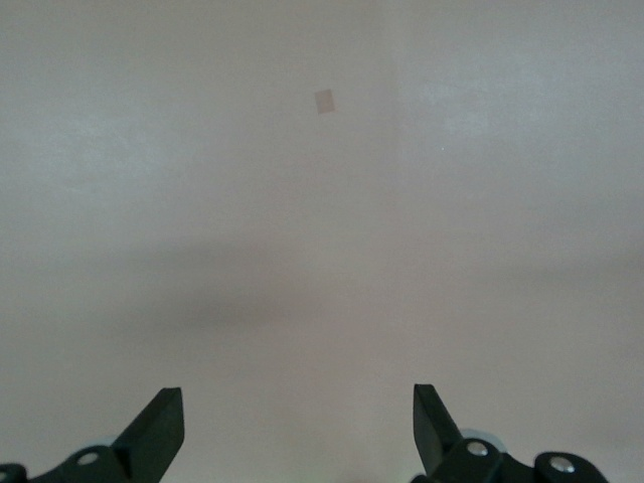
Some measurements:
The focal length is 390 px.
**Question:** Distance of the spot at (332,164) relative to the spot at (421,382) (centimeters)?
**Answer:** 36.8 centimeters

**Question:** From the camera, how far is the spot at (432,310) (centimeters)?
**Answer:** 59.2 centimeters

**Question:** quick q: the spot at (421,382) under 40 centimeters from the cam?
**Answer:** no

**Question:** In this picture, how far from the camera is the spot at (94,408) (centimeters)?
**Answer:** 64.5 centimeters

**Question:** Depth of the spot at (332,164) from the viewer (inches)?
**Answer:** 21.7 inches

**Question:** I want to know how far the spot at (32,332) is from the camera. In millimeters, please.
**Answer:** 619 millimeters

